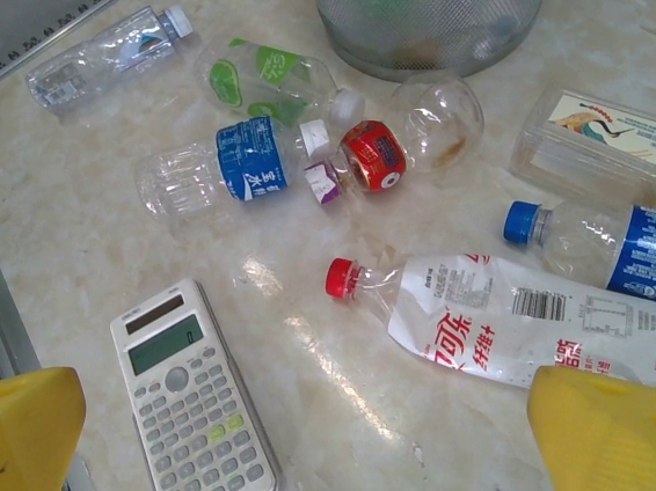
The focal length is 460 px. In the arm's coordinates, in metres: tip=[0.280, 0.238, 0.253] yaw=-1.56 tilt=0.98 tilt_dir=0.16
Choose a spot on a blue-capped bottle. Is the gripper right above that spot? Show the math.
Blue-capped bottle: pixel (617, 248)
Where the gripper would land: (382, 446)
Error right in the image ≈ 0.155 m
Error up in the image ≈ 0.103 m
Image right, in the arm's axes = (cos(yaw), sin(yaw)) = (cos(-1.56), sin(-1.56)) = (0.011, -1.000)
Image up, in the arm's axes = (-sin(yaw), cos(yaw)) = (1.000, 0.011)
Move = error right * image right + error up * image up = 0.155 * (0.011, -1.000) + 0.103 * (1.000, 0.011) = (0.105, -0.154) m
New position = tip + move = (0.280, 0.238) + (0.105, -0.154) = (0.385, 0.084) m
Length of the move = sqrt(0.105^2 + (-0.154)^2) = 0.186 m
Lined up (within 0.02 m)? 0.186 >= 0.02, so no
